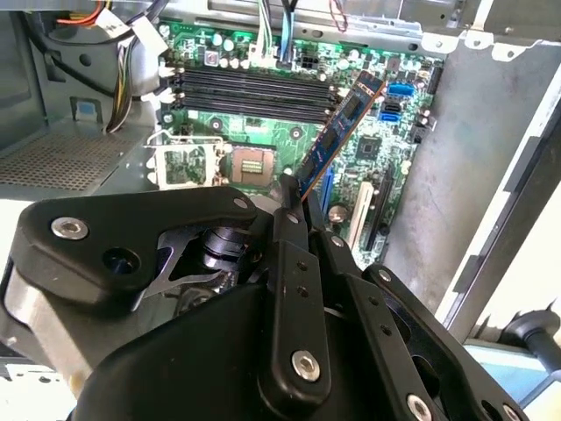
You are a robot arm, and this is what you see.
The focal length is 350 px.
How far is the stick at pixel x=342, y=132 from me, looking through this camera, in cm? A rough figure will do.
15
Estimate the camera's range to the surface at x=473, y=171. Measure in cm. A rough figure will do.
26
depth from camera for the surface at x=511, y=298
Measure in cm. A rough figure will do.
47
